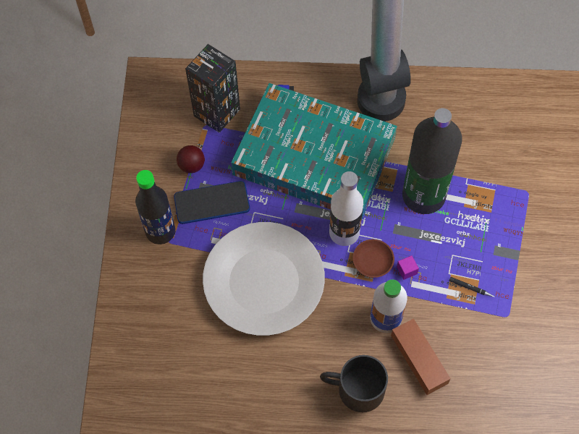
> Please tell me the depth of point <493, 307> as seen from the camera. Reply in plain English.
From where the picture was taken, point <493, 307> is about 2.02 m away.
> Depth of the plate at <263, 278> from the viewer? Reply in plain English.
Looking through the camera, the plate at <263, 278> is about 2.04 m away.
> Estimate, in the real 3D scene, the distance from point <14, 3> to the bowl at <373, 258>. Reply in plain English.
A straight line from point <14, 3> to the bowl at <373, 258> would be 1.90 m long.
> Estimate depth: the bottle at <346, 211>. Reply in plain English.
From the lens, the bottle at <346, 211> is about 1.94 m away.
